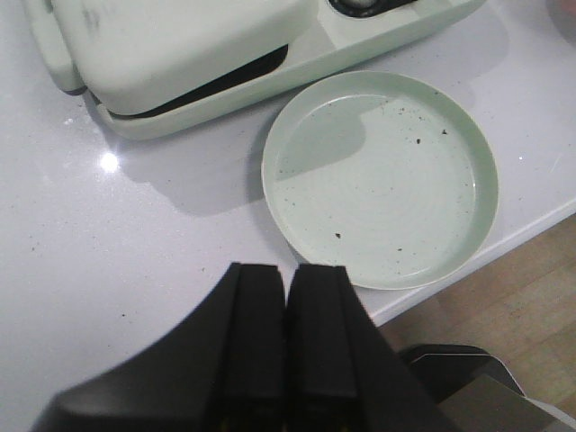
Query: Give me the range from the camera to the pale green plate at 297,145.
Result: Estimated at 375 millimetres.
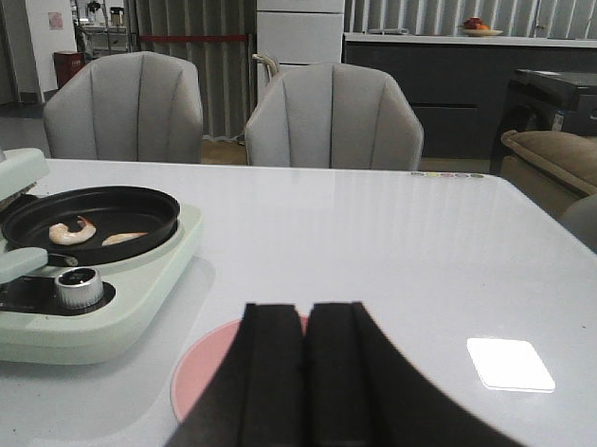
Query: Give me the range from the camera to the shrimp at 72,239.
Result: Estimated at 472 millimetres.
